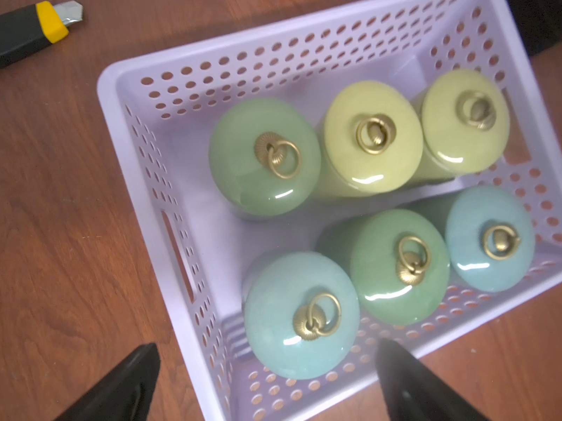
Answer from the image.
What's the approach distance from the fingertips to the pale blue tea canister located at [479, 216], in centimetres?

9.7

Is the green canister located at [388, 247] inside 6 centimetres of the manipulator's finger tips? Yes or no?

no

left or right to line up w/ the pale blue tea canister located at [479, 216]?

right

